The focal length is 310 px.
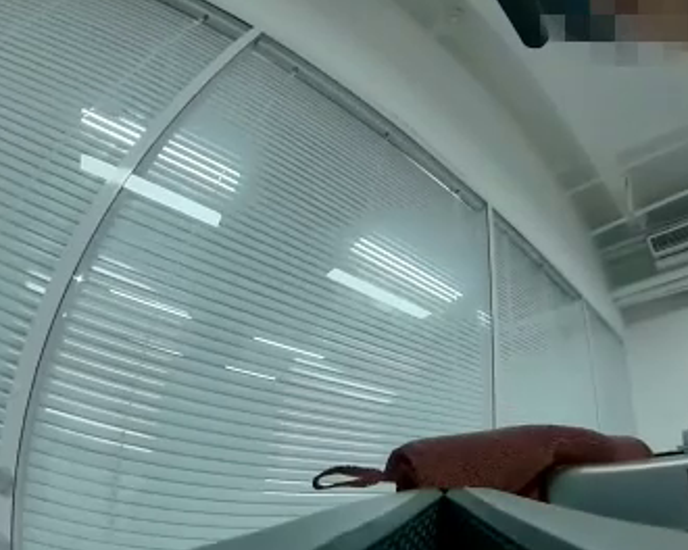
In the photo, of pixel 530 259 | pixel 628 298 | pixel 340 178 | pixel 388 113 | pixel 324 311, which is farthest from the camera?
pixel 628 298

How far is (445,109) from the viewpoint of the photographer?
1.402 metres

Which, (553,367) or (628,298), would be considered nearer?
(553,367)

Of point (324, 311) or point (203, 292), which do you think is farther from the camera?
point (324, 311)

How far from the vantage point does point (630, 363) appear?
196.7 centimetres

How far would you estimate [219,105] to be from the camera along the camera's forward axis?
796 mm

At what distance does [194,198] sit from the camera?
2.221 ft

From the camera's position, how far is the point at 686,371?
1.523 metres

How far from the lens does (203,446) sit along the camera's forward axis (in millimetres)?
498

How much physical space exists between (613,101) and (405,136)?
1.645 metres

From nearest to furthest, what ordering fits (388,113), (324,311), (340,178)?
(324,311) → (340,178) → (388,113)

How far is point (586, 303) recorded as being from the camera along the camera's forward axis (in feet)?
5.551

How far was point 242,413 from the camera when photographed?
551 mm

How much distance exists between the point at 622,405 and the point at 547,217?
59.43 inches

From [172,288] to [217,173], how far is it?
0.278m

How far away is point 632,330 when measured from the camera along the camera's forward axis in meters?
2.134

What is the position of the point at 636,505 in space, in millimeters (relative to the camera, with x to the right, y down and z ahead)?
(111, 90, 66)

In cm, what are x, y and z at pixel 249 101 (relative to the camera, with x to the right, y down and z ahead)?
(-26.8, -46.2, 85.0)

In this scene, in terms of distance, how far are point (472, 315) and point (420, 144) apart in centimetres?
65.2

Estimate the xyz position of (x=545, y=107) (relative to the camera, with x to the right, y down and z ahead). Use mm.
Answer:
(1299, -1265, 1850)

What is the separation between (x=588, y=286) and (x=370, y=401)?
80.79 inches

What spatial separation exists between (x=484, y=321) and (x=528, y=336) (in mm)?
298

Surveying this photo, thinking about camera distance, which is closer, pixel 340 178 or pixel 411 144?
pixel 340 178
